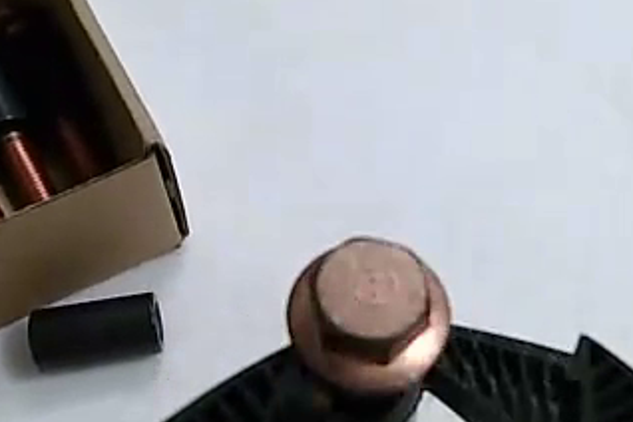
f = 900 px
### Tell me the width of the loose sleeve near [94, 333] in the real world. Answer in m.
0.019m

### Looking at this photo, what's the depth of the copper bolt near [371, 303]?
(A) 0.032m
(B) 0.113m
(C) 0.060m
B

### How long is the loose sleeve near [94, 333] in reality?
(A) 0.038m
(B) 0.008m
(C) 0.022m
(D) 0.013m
A

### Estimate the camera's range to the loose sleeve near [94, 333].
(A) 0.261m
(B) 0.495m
A

